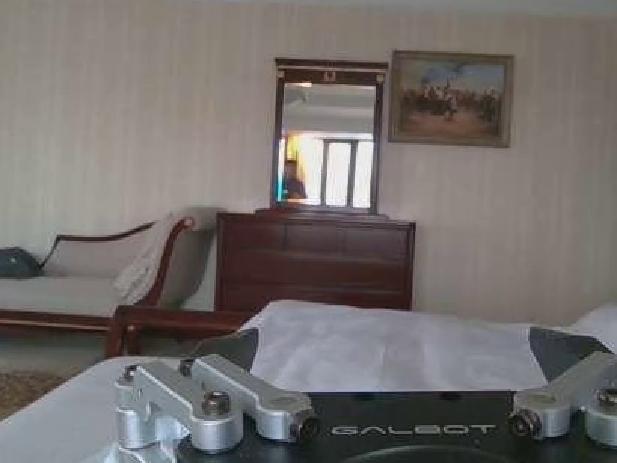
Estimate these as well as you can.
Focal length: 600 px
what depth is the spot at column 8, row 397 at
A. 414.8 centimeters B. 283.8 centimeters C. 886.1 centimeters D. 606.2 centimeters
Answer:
B
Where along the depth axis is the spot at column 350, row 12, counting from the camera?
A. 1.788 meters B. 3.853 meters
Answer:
B
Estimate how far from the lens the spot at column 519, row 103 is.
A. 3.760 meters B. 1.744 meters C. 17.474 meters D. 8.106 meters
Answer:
A
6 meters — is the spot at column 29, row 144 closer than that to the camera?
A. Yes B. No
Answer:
A
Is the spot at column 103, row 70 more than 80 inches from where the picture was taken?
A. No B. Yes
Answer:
B
